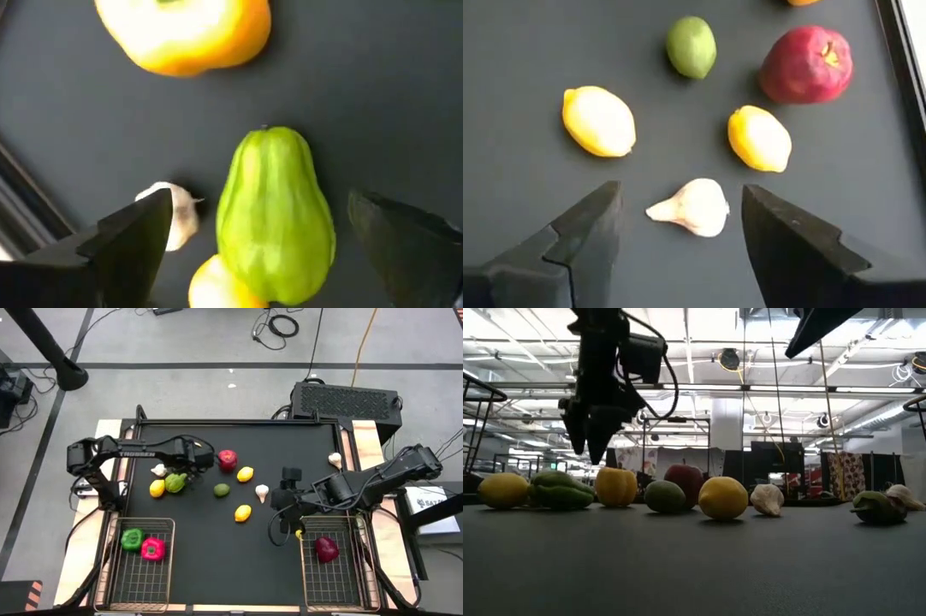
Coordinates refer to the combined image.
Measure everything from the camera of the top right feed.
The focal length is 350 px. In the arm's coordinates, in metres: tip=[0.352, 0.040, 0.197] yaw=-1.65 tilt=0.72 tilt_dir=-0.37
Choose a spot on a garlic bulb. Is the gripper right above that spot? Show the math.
Garlic bulb: pixel (690, 207)
Spot straight below the gripper: (607, 231)
Gap right in the picture ≈ 0.064 m
Gap up in the picture ≈ 0.018 m
Picture right, in the arm's axes = (cos(yaw), sin(yaw)) = (cos(-1.65), sin(-1.65)) = (-0.079, -0.997)
Picture up, in the arm's axes = (-sin(yaw), cos(yaw)) = (0.997, -0.079)
Move = gap right * picture right + gap up * picture up = 0.064 * (-0.079, -0.997) + 0.018 * (0.997, -0.079) = (0.013, -0.065) m
Goal = tip + move = (0.352, 0.040) + (0.013, -0.065) = (0.365, -0.025) m
Distance to move = sqrt(0.013^2 + (-0.065)^2) = 0.066 m
Lined up (within 0.02 m)? 0.066 >= 0.02, so no
